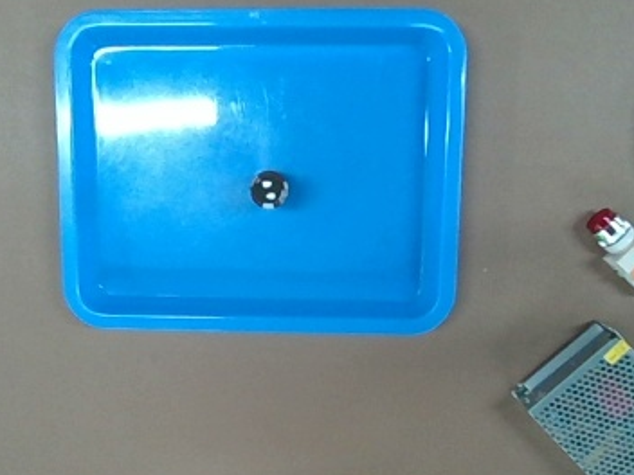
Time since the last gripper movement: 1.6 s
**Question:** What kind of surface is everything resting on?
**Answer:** Everything rests on a plain brownish-grey surface.

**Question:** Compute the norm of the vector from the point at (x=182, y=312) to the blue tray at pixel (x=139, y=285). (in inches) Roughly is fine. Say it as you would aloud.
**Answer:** two inches

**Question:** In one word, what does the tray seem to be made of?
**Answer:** Plastic

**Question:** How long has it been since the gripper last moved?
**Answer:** 1.6 seconds

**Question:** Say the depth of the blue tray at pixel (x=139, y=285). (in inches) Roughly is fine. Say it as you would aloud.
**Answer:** twenty-four inches

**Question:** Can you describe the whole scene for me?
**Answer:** A blue tray with rounded corners holds a small, round black-and-white object near its middle. To the right, partly cut off by the edge of the photo, are a white object with a red top and a grey metal box with a perforated cover and a yellow label. The light leaves a bright reflection in the tray.

